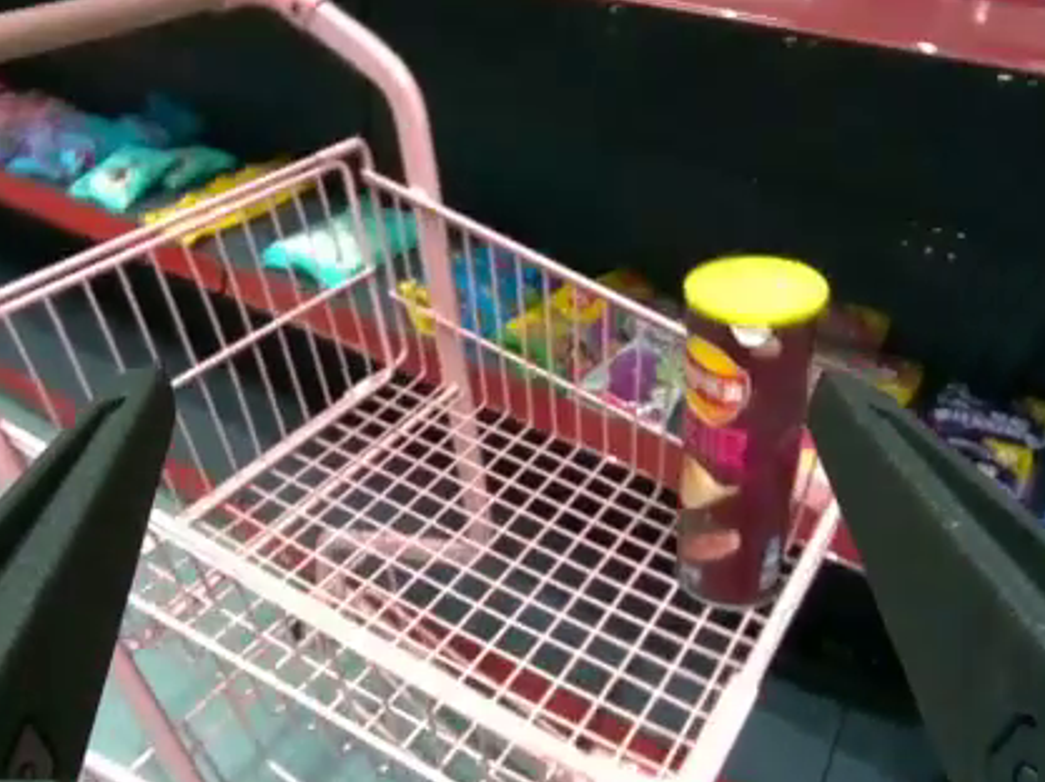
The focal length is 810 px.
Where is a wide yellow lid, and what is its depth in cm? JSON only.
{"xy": [750, 291], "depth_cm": 42.5}
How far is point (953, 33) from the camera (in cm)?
49.5
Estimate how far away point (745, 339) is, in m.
0.41
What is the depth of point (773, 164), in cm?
88.6
